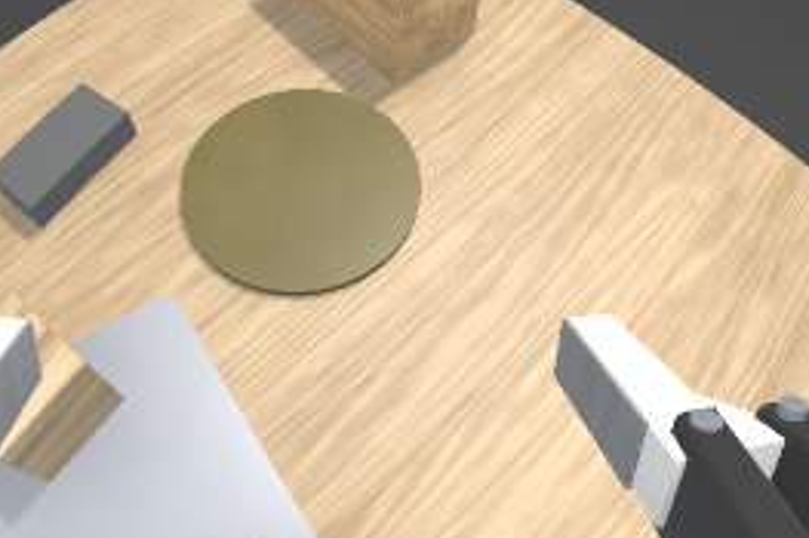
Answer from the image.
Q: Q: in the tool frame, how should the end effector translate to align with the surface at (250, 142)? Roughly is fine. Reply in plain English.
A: The move is 18 mm to the left and 1 mm up.
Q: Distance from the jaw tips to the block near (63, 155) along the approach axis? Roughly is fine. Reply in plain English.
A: 154 mm from the fingertips.
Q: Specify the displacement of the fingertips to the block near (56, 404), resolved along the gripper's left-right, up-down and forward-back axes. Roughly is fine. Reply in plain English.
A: About 70 mm to the left, 54 mm down and 63 mm forward.
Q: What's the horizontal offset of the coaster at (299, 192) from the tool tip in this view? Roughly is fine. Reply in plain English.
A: Roughly 1 mm to the right.
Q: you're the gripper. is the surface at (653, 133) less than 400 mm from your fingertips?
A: Yep.
